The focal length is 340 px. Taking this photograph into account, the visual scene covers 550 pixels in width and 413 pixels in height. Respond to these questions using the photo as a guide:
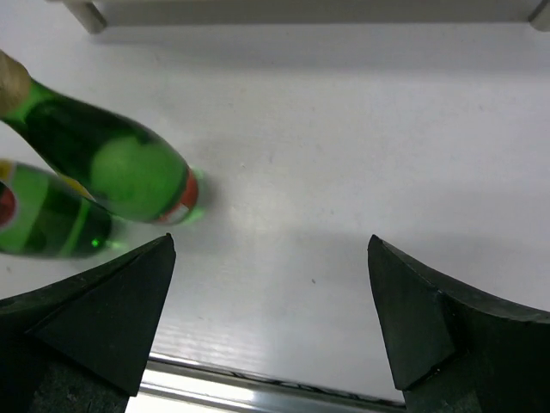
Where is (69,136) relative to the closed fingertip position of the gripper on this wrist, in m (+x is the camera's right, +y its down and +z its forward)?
(-0.106, -0.054, 0.026)

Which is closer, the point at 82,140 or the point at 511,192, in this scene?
the point at 82,140

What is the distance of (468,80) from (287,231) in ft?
0.71

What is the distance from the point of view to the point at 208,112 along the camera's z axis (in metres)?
0.33

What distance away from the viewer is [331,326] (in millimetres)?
268

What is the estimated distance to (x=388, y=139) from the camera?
11.84 inches

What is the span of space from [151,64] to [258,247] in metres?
0.23

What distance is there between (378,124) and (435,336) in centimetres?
25.2

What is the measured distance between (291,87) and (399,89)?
0.330ft

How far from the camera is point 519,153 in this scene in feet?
0.93

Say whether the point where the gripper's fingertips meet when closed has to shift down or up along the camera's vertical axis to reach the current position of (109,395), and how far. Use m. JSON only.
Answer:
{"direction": "down", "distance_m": 0.037}

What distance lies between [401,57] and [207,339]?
0.31m

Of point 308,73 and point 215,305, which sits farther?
point 308,73

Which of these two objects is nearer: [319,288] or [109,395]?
[109,395]

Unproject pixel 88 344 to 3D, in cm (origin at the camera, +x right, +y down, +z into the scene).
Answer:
(-5.0, 3.6, 8.7)

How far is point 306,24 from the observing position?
0.34 meters

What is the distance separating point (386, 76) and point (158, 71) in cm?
23.1

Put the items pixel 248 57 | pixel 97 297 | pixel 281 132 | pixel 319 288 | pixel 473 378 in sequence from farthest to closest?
pixel 248 57 → pixel 281 132 → pixel 319 288 → pixel 97 297 → pixel 473 378

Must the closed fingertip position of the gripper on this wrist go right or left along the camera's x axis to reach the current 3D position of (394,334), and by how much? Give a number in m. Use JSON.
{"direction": "right", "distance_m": 0.043}

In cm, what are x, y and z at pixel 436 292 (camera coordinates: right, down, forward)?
(3.9, 2.2, 8.5)

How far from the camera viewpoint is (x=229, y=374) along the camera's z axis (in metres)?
0.27

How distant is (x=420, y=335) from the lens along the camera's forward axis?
92 millimetres

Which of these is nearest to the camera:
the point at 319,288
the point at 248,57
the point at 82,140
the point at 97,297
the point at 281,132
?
the point at 97,297

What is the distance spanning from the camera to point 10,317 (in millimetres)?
64

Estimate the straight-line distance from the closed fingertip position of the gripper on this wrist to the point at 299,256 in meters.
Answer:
0.14

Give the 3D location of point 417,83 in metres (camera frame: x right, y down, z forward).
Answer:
(0.125, -0.112, 0.311)

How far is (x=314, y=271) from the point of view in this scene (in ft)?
0.92
